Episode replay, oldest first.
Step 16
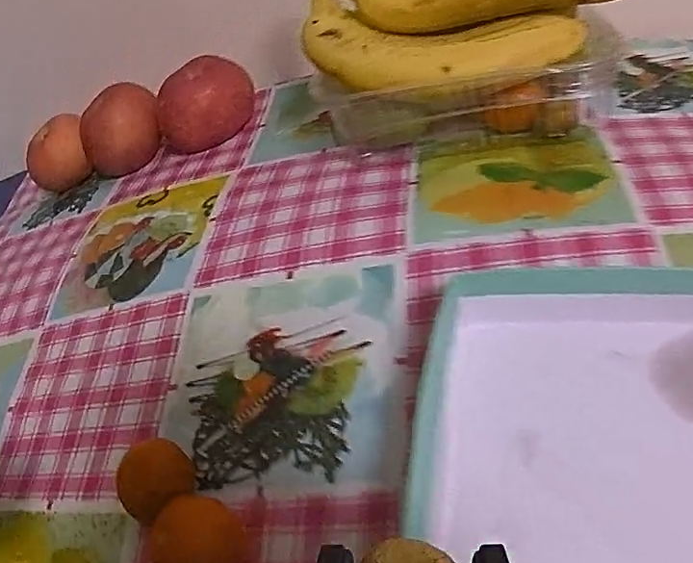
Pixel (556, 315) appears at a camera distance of 9.4 inches.
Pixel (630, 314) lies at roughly 9.0 inches from the camera.
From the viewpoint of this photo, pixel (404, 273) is 11.3 inches away.
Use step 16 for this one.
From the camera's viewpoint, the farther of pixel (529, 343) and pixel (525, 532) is pixel (529, 343).
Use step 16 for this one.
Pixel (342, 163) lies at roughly 15.0 inches from the camera.
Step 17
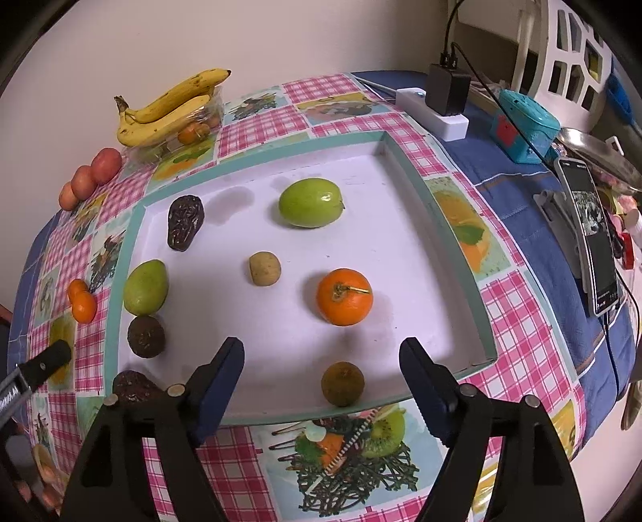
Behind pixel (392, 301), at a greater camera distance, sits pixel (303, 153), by 2.4 inches.
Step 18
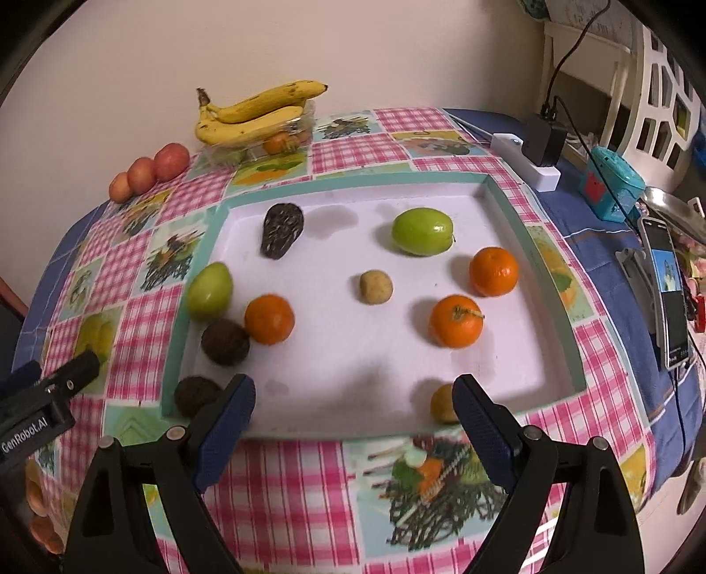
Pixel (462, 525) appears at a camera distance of 4.4 inches.
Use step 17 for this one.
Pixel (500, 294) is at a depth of 6.2 inches.
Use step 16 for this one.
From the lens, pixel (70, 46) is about 19.5 inches away.
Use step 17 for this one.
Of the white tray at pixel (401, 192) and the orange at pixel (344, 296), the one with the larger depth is the white tray.
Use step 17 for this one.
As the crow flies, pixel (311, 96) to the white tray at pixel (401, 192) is 11.0 inches.
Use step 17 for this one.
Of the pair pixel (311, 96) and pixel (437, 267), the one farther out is pixel (311, 96).
